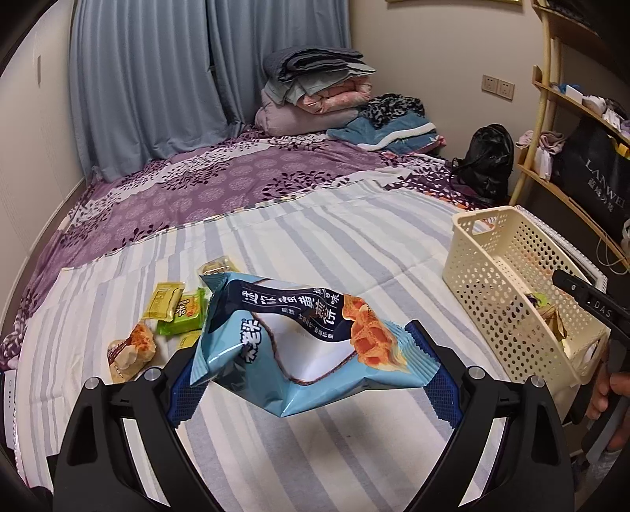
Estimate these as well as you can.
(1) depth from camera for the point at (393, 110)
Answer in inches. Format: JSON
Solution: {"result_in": 41.4}
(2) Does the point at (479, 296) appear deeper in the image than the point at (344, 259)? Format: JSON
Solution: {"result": false}
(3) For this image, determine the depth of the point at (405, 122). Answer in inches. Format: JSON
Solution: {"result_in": 41.6}
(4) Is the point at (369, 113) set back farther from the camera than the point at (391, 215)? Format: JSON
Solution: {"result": true}
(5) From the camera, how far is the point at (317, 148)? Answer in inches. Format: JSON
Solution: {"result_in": 40.5}
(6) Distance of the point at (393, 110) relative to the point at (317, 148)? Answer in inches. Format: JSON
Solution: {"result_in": 19.4}
